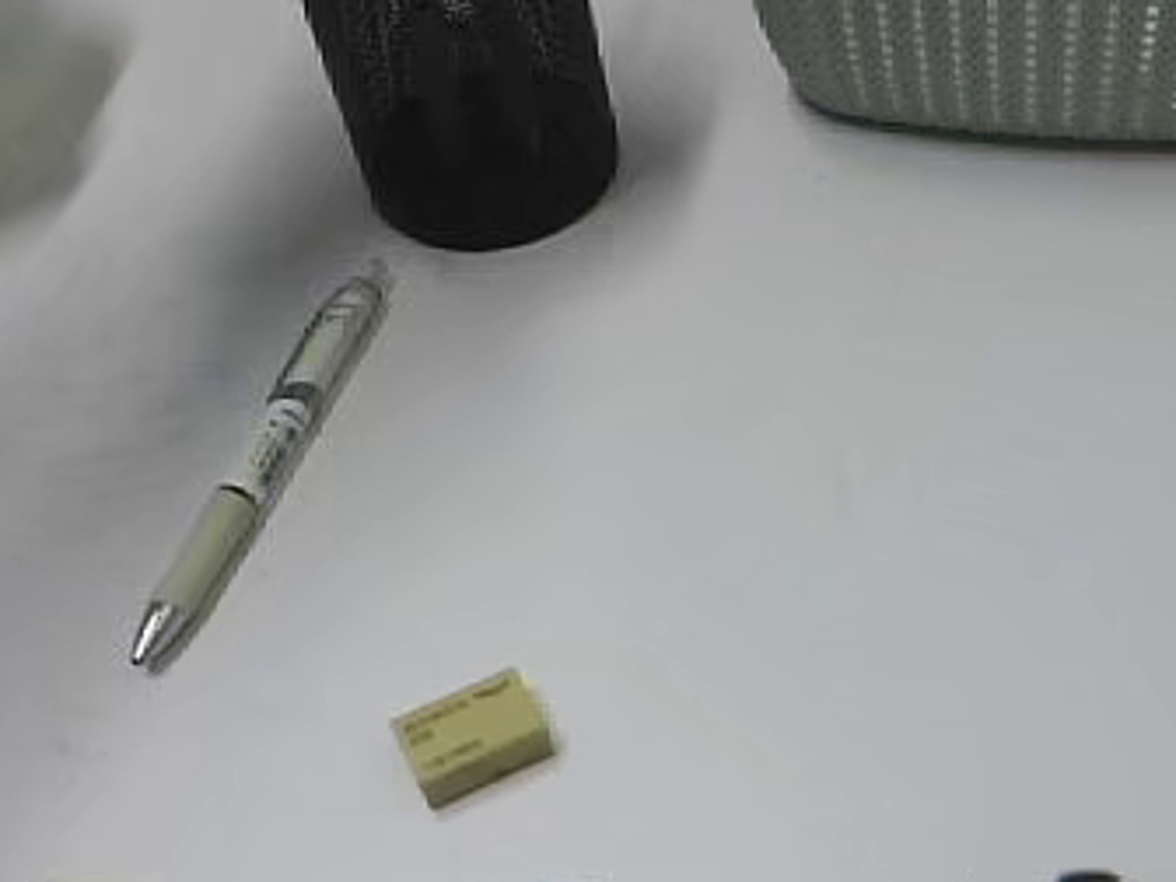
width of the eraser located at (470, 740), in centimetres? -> ~2.3 cm
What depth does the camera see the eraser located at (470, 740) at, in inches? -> ~15.1 in
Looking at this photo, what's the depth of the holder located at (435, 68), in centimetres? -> ~45.1 cm
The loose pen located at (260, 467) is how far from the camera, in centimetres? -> ~43.9 cm
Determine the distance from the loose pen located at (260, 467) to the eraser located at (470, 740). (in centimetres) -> ~10.9 cm
